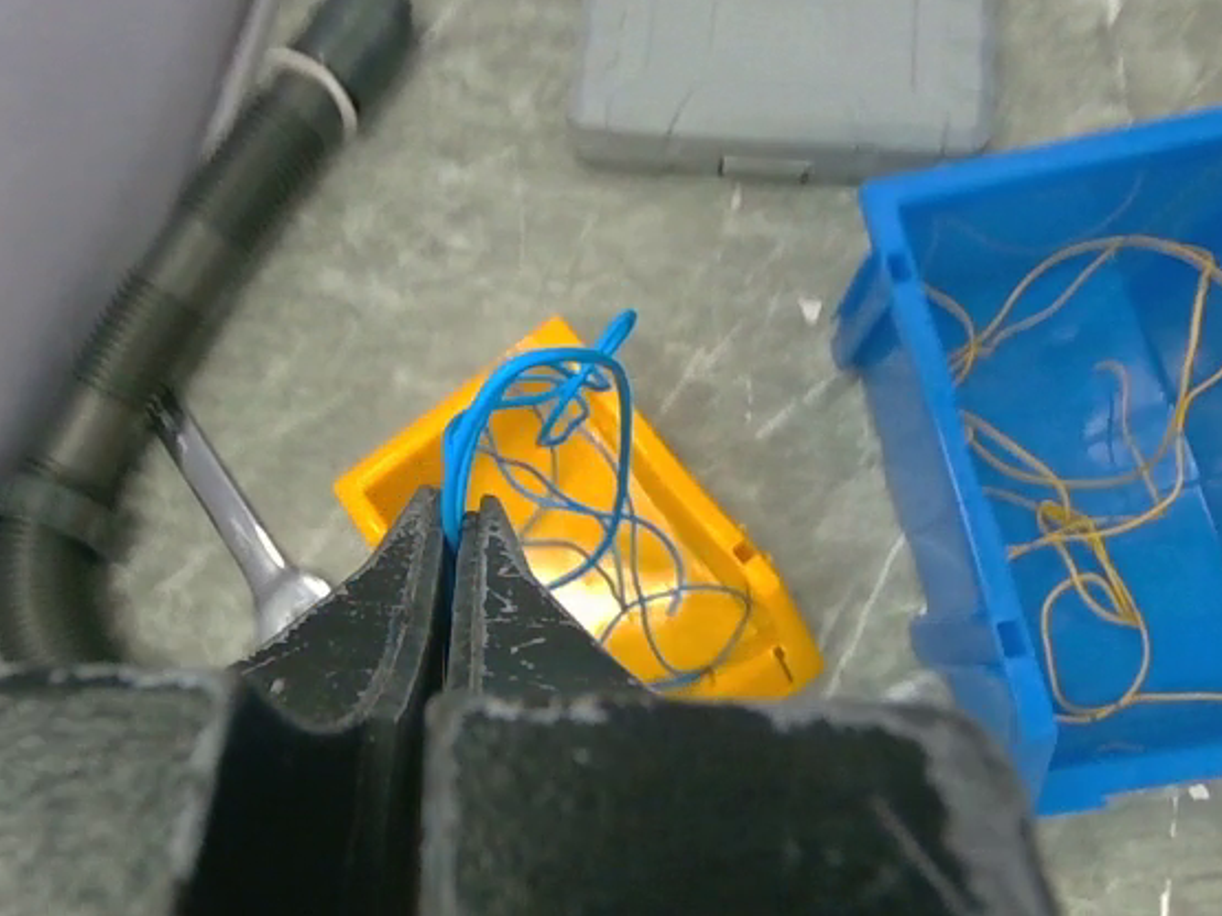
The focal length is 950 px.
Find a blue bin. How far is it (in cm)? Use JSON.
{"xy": [895, 304], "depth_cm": 35.0}
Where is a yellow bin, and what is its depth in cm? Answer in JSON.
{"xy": [751, 602], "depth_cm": 39.8}
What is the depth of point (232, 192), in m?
0.48
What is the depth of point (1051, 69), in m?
0.48
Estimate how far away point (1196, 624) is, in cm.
40.3
